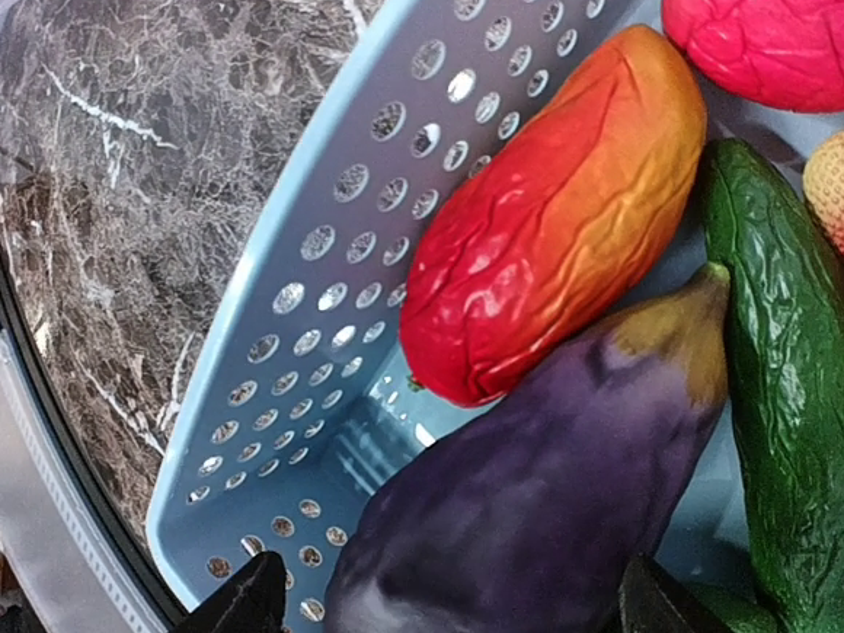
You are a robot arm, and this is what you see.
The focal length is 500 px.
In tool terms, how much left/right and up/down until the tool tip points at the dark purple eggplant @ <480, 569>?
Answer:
Right: 0.6 cm / up: 0.0 cm
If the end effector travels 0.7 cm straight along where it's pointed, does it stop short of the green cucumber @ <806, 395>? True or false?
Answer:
True
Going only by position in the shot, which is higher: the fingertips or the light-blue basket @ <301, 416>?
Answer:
The light-blue basket @ <301, 416>
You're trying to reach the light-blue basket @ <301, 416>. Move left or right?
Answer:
Left
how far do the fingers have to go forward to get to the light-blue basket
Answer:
6.5 cm
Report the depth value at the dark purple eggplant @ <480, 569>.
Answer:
9.7 cm
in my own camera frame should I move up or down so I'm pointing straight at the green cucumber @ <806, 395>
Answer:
Up
